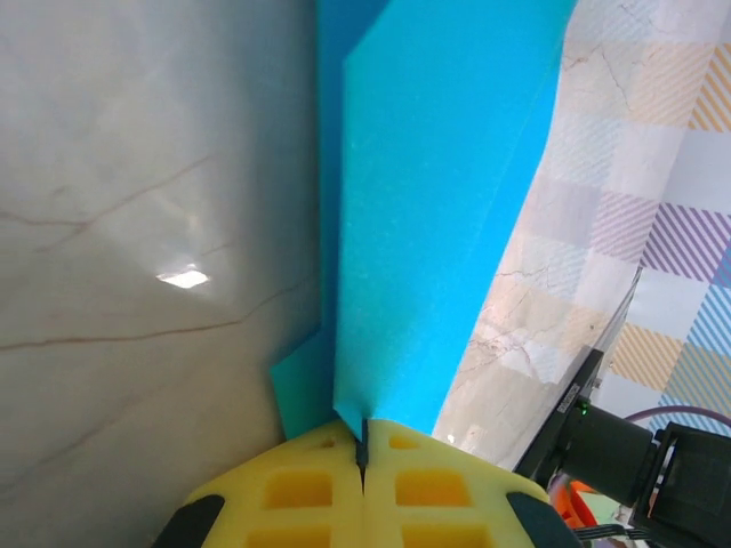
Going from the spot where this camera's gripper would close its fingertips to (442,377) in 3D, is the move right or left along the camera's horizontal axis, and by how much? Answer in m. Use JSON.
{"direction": "right", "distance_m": 0.021}

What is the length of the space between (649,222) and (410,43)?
508mm

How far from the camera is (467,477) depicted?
6.7 centimetres

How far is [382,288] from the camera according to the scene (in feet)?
0.256

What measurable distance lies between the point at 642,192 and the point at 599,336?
0.506ft

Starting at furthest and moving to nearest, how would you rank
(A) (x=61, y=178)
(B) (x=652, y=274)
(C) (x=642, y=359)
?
1. (C) (x=642, y=359)
2. (B) (x=652, y=274)
3. (A) (x=61, y=178)

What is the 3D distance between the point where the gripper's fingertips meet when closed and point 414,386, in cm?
1.8

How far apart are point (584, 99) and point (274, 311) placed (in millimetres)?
145

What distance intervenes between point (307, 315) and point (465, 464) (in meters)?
0.034

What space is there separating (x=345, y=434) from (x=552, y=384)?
0.268m

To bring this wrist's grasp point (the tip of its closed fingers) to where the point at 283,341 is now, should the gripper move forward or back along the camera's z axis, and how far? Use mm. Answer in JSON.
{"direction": "back", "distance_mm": 20}

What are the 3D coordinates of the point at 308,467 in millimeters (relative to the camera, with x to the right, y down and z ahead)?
(-8, 30, 69)

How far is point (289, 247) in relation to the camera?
2.64 inches

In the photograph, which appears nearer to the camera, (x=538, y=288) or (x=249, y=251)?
(x=249, y=251)

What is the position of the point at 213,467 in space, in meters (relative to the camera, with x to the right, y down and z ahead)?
(-0.023, 0.030, 0.070)

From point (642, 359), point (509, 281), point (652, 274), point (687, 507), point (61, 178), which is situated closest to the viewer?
point (61, 178)

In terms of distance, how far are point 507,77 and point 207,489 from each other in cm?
9.0

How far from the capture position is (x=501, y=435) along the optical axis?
0.234 meters

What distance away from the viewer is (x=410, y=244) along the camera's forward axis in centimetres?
8.0

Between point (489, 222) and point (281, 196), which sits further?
point (489, 222)

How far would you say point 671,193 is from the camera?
1.752ft

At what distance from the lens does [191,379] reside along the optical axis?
0.199ft

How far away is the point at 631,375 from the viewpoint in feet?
2.084

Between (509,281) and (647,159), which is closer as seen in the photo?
(509,281)

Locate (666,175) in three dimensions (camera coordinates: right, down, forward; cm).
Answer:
(31.5, -10.3, 45.4)

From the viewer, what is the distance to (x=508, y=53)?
0.086m

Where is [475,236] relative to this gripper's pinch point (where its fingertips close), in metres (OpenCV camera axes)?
(0.026, -0.044, 0.009)
